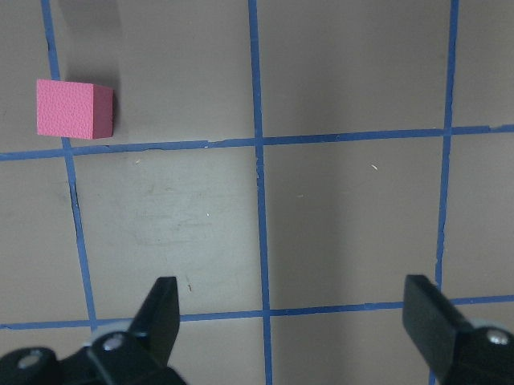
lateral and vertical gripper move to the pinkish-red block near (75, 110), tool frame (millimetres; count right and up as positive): [-219, 73]
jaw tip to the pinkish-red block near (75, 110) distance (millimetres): 345
